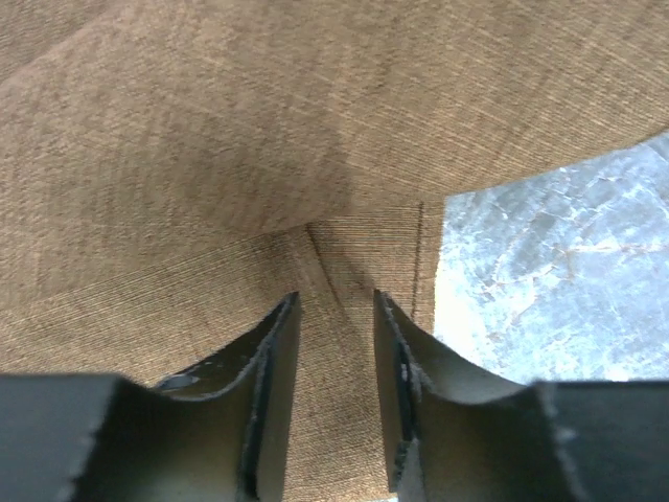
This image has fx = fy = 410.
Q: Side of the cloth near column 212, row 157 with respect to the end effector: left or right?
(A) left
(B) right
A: (A)
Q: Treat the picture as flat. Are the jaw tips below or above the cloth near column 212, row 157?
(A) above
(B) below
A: (B)
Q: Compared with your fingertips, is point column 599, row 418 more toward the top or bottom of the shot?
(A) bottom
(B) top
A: (A)
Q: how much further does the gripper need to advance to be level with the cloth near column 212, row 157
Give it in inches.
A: 0.7 in.
